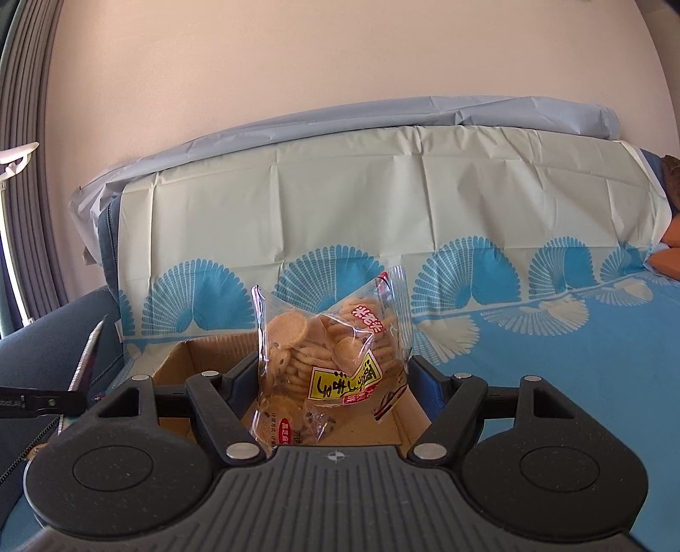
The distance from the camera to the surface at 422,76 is 73.9 cm.
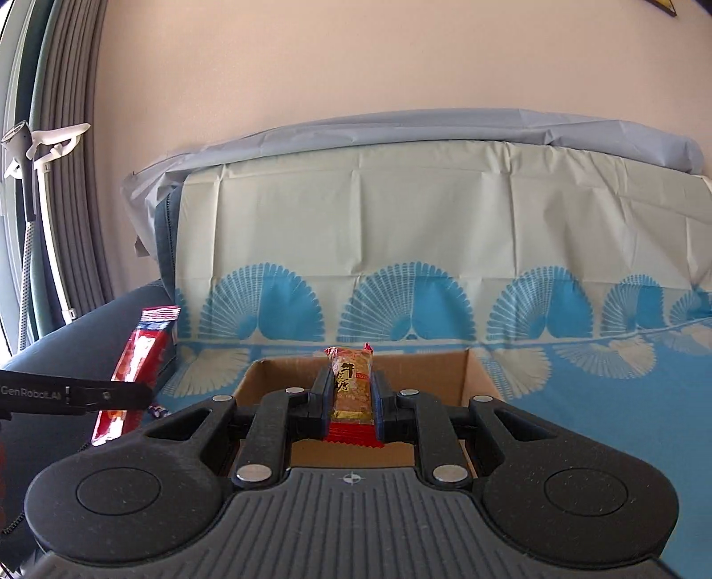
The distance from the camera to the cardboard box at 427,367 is 41.0 cm.
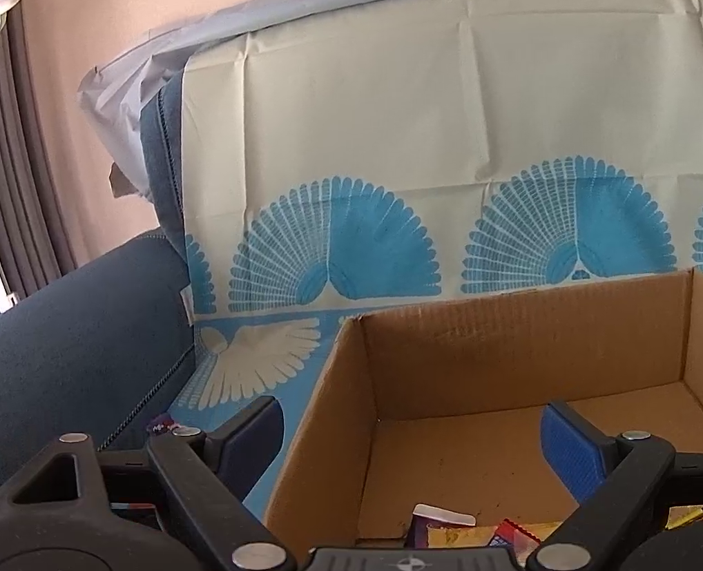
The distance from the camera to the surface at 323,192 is 64.2 cm.
